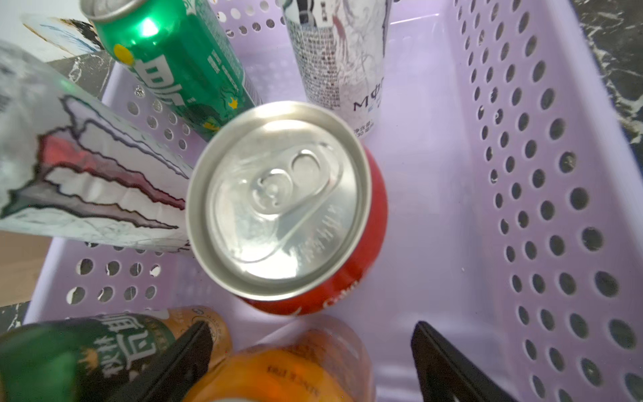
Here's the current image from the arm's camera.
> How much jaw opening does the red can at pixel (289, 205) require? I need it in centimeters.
6.3 centimeters
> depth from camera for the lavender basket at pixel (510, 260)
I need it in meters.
0.122 meters
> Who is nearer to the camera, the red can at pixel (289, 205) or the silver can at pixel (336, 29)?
the red can
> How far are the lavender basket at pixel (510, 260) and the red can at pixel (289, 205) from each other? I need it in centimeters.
13.1 centimeters
